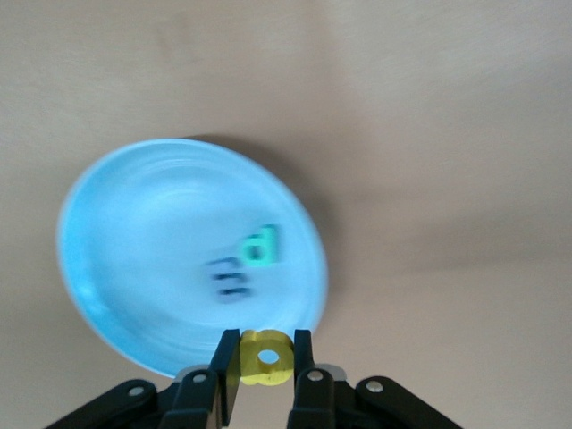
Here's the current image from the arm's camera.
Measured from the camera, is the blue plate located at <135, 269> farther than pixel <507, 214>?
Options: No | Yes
Yes
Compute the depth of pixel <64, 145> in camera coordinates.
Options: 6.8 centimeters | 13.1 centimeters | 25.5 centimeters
25.5 centimeters
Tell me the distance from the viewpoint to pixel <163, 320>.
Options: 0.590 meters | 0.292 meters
0.292 meters
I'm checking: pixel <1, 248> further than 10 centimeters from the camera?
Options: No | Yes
Yes
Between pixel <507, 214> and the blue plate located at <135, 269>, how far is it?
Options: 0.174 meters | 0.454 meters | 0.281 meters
0.281 meters
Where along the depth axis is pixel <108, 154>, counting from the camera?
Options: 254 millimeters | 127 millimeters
254 millimeters
